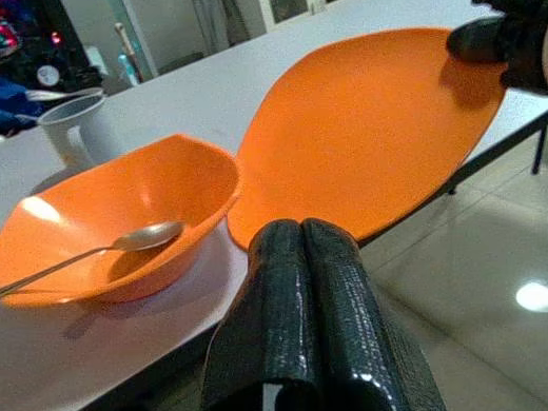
Question: How far away from the viewer does the spot at pixel (214,162) sit in centimetres?
Answer: 34.1 centimeters.

Question: distance camera the spot at pixel (94,281)
(in centimetres)
Answer: 30.6 centimeters.

Question: Depth estimate for the spot at pixel (33,407), please. (in centimetres)
Answer: 24.0 centimeters.

Question: What's the z-distance of the spot at pixel (268,102) from the camera in centimetres?
Answer: 42.1 centimeters.

Question: Of the spot at pixel (43,59) and the spot at pixel (223,297), which has the smaller depth?
Answer: The spot at pixel (223,297).

Question: Would you say the spot at pixel (83,379) sits under 50 centimeters away from the camera? True or false?
Answer: True.

Question: Quick check: how far is the spot at pixel (43,59) from the spot at pixel (214,162) in centimetres?
Answer: 89.9 centimeters.

